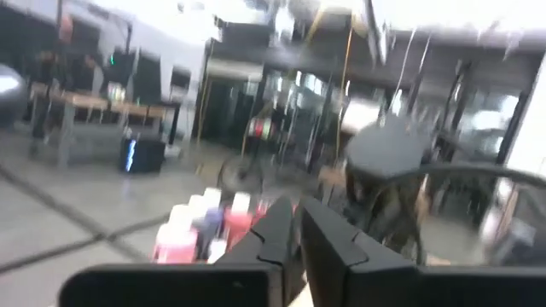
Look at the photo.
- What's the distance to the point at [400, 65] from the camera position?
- 3.78 m
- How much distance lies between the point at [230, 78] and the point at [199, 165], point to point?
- 1.49 m
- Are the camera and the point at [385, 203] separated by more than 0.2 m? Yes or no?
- Yes
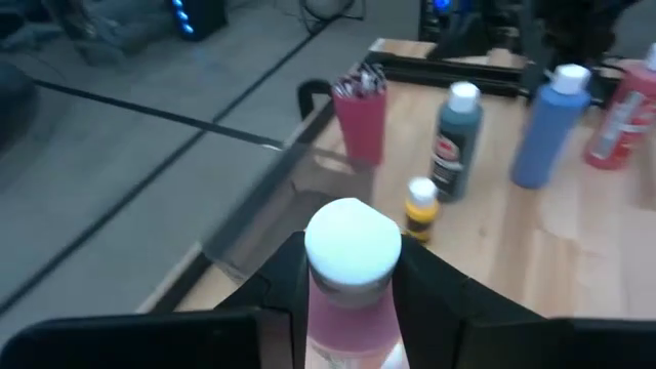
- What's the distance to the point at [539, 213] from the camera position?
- 0.43 m
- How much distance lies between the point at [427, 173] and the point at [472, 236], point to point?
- 0.12 m
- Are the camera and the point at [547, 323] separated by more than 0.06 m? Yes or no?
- No
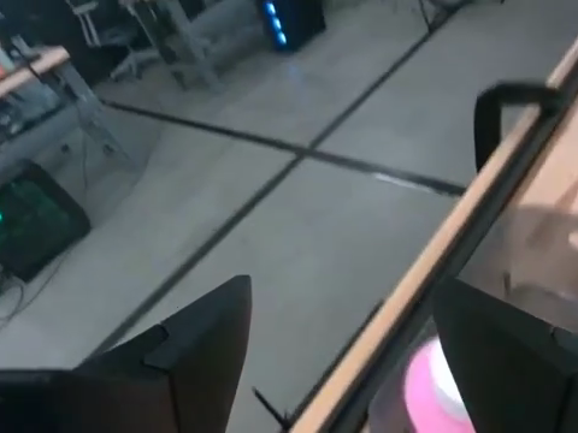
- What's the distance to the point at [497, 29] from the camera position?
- 2.35 m
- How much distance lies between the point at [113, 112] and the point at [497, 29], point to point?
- 3.39 m
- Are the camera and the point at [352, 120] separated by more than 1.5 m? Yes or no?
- Yes
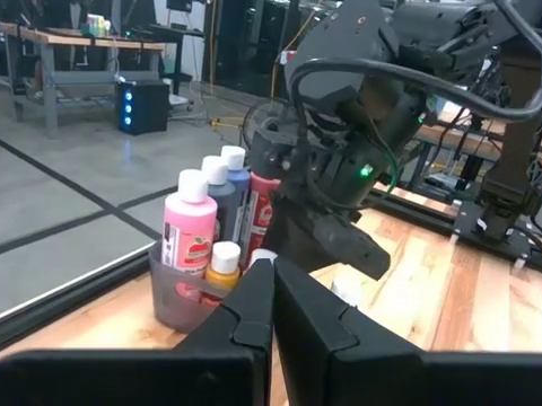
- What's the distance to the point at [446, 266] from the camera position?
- 0.61 m
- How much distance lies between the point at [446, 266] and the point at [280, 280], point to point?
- 0.60 m
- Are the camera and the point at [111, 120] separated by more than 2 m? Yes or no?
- Yes
